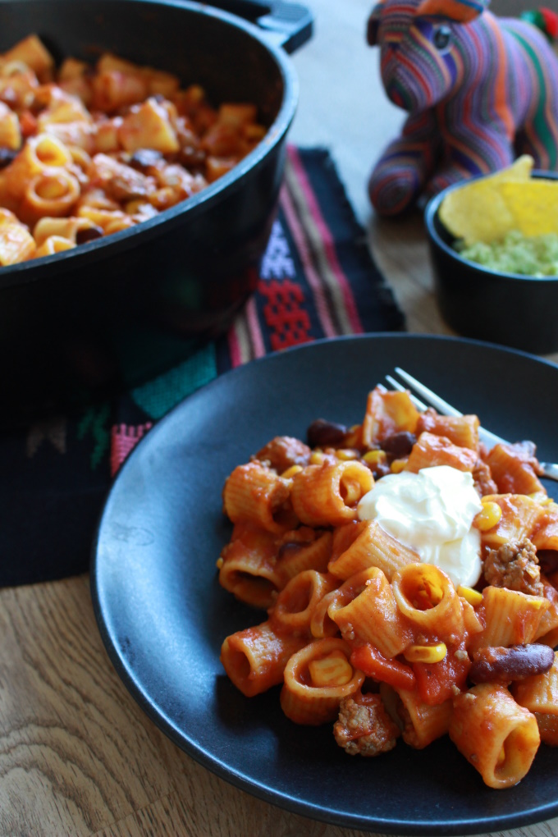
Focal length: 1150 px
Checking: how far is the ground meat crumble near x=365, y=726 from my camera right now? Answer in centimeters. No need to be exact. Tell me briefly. Roughly 39 centimeters.
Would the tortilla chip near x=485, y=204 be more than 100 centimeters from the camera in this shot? Nope.
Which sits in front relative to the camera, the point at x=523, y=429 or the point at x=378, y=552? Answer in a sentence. The point at x=378, y=552 is the nearer one.
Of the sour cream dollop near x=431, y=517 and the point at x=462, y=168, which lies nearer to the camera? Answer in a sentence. The sour cream dollop near x=431, y=517 is closer.
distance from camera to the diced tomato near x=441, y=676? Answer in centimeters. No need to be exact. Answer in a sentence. Its depth is about 40 centimeters.
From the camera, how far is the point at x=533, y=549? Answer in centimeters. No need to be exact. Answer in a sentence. It's roughly 42 centimeters from the lens.
